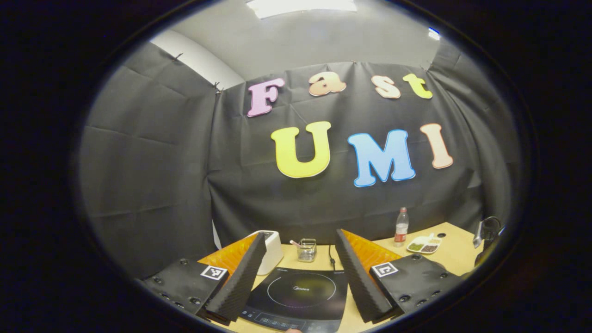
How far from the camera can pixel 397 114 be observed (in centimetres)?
72.2

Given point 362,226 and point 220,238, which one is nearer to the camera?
point 362,226

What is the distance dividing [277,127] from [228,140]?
385mm

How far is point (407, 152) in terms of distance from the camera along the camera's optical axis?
0.687 m

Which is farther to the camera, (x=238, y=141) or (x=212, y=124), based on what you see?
(x=212, y=124)

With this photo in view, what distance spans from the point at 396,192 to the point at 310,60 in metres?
2.510

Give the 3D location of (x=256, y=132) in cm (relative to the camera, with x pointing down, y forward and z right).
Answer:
(-28.1, 92.5, -26.4)

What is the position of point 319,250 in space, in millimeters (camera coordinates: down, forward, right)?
(501, 683, 128)

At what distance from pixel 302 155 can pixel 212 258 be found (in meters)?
0.777

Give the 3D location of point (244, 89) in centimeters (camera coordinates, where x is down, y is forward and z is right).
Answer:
(-79.1, 104.7, -44.9)

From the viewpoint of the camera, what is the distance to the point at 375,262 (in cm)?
7.6

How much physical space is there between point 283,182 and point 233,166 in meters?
0.370

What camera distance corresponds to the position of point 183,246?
57.9 cm

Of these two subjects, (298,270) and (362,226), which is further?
(362,226)

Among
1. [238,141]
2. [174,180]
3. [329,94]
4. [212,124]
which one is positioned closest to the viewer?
[174,180]

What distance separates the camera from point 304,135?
0.844 meters

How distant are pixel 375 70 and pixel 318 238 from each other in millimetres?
1425

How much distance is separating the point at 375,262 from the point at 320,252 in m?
0.724

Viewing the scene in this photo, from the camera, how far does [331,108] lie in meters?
0.826

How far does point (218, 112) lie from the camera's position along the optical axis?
1083mm

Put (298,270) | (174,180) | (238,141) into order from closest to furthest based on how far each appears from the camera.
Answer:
(298,270)
(174,180)
(238,141)

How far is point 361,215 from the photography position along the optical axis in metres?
0.724

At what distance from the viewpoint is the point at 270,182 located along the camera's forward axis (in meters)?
0.851
